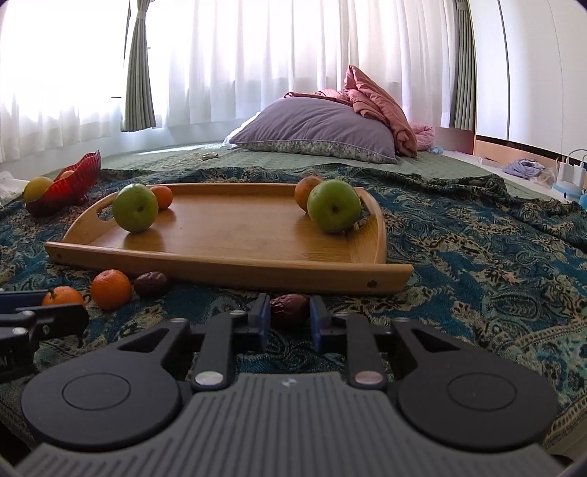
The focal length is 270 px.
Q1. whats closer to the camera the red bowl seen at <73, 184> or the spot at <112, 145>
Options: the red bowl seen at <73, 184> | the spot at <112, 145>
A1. the red bowl seen at <73, 184>

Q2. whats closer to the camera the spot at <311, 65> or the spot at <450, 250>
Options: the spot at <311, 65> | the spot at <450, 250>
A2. the spot at <450, 250>

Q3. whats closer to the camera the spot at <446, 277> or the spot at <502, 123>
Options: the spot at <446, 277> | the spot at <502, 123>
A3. the spot at <446, 277>

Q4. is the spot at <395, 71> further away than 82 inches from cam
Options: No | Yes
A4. No

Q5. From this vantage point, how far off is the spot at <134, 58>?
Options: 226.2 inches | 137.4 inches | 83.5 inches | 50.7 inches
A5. 50.7 inches

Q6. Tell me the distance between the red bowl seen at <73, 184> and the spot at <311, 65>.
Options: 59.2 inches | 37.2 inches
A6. 59.2 inches

